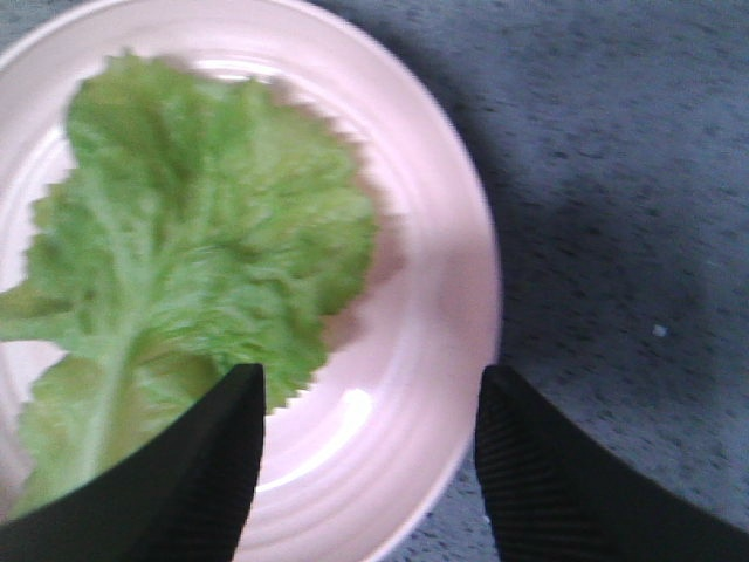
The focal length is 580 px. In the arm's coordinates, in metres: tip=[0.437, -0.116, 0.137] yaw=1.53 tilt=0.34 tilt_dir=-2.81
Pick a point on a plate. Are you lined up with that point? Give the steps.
Plate: at (346, 485)
Spot straight below the gripper: (399, 341)
Offset right in the picture ≈ -0.016 m
Offset up in the picture ≈ -0.048 m
Picture right, in the arm's axes = (cos(yaw), sin(yaw)) = (cos(1.53), sin(1.53)) = (0.041, 0.999)
Picture up, in the arm's axes = (-sin(yaw), cos(yaw)) = (-0.999, 0.041)
Move = offset right × picture right + offset up × picture up = -0.016 × (0.041, 0.999) + (-0.048) × (-0.999, 0.041) = (0.047, -0.018) m
Goal = tip + move = (0.437, -0.116) + (0.047, -0.018) = (0.484, -0.134) m
Length of the move = √(0.047² + (-0.018)²) = 0.050 m
Lined up (within 0.02 m)? 0.050 ≥ 0.02, so no
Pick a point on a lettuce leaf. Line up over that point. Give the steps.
Lettuce leaf: at (204, 234)
Spot straight below the gripper: (399, 341)
Offset right in the picture ≈ -0.063 m
Offset up in the picture ≈ 0.034 m
Picture right, in the arm's axes = (cos(yaw), sin(yaw)) = (cos(1.53), sin(1.53)) = (0.041, 0.999)
Picture up, in the arm's axes = (-sin(yaw), cos(yaw)) = (-0.999, 0.041)
Move = offset right × picture right + offset up × picture up = -0.063 × (0.041, 0.999) + 0.034 × (-0.999, 0.041) = (-0.037, -0.062) m
Goal = tip + move = (0.437, -0.116) + (-0.037, -0.062) = (0.400, -0.178) m
Length of the move = √((-0.037)² + (-0.062)²) = 0.072 m
Lined up to begin with (within 0.02 m)? 0.072 ≥ 0.02, so no
